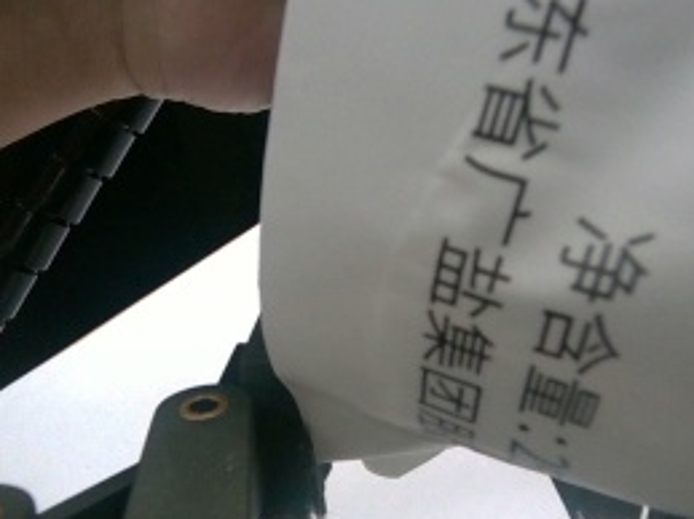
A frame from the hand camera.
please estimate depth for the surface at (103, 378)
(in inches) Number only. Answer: 15.1
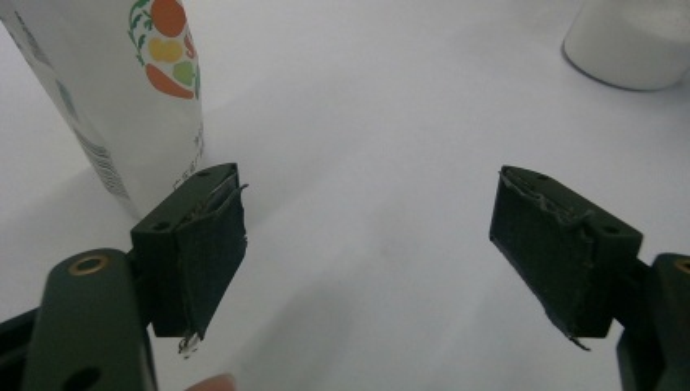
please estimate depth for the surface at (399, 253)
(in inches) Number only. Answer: 6.2
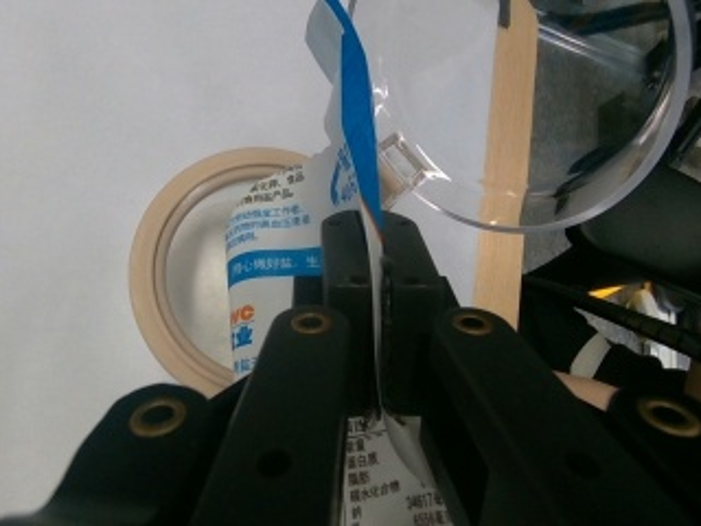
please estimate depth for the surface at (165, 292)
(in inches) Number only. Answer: 5.2
